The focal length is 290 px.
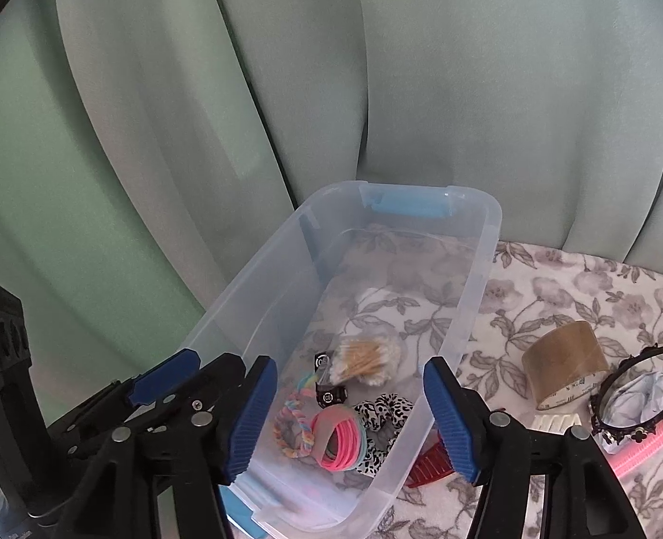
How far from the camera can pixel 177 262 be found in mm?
274

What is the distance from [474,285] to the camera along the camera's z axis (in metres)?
0.177

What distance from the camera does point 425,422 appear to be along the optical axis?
0.129 m

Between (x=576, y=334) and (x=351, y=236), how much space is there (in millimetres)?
280

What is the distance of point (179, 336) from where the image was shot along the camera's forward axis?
0.378 metres

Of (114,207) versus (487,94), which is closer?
(487,94)

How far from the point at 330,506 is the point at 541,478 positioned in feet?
0.707

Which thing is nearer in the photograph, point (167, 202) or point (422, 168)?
point (167, 202)

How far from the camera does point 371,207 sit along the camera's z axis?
327mm

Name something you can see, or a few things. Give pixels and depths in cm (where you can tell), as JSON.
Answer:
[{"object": "clear box", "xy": [480, 252]}, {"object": "tape roll", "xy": [564, 362], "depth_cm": 18.3}]

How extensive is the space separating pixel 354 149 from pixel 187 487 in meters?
0.369

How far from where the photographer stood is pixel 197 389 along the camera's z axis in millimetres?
120

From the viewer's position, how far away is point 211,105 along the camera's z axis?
0.250 m

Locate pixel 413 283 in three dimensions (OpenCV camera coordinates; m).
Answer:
(0.113, 0.019, 0.396)

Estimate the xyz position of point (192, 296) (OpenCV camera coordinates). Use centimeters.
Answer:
(-19.3, 3.6, 37.5)

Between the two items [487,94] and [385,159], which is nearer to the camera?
[487,94]

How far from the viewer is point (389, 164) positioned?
1.158 ft

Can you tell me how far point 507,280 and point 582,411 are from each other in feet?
0.669
